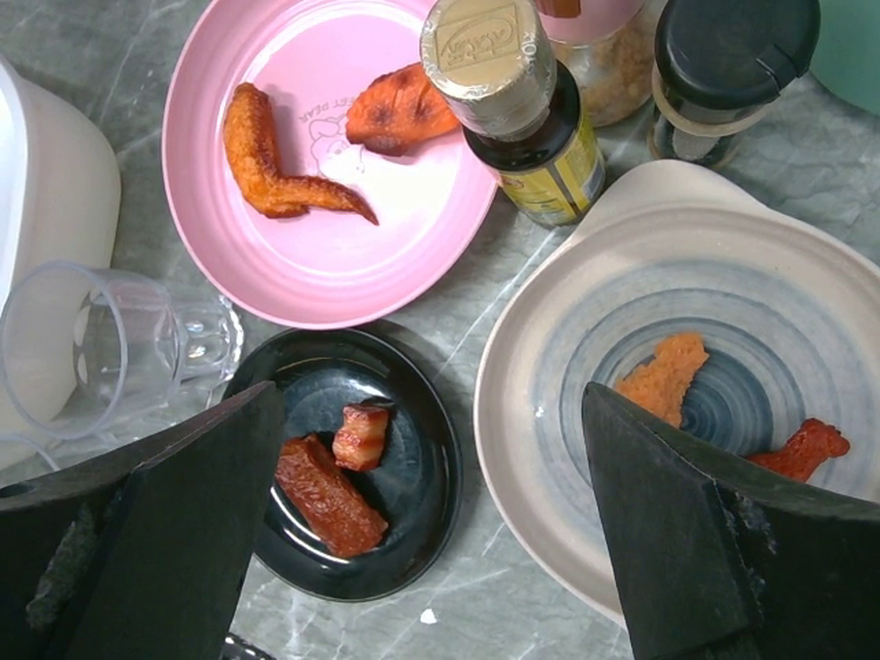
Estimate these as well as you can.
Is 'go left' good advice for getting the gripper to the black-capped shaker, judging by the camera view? no
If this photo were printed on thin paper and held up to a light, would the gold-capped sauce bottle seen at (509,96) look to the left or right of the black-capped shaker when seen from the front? left
